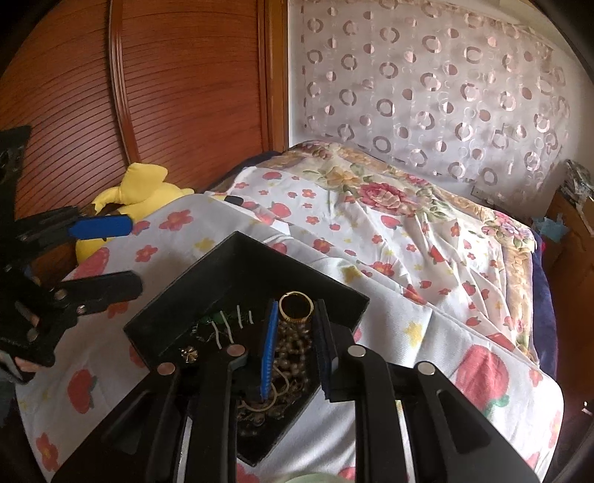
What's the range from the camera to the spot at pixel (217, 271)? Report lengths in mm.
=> 190 millimeters.
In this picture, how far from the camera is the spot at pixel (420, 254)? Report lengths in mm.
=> 614 millimeters.
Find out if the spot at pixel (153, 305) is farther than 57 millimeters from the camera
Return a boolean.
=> True
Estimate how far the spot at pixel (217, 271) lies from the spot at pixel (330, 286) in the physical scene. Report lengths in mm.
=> 98 millimeters.
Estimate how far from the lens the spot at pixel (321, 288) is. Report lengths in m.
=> 0.162 meters.
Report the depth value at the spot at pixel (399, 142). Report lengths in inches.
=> 60.7 inches.
